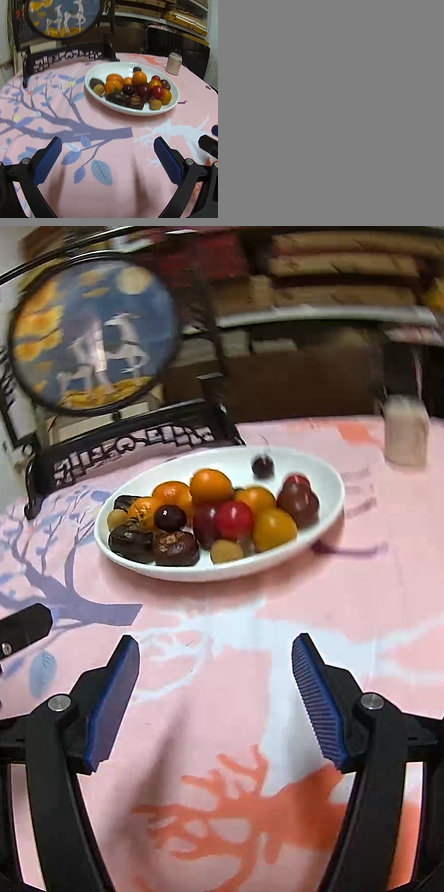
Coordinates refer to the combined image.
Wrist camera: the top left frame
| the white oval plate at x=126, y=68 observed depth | 37.5 centimeters |
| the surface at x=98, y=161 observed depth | 16.1 centimeters |
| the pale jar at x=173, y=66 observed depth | 40.4 centimeters |
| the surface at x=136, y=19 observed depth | 92.6 centimeters |
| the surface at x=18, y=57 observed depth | 89.4 centimeters |
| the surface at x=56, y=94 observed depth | 28.1 centimeters |
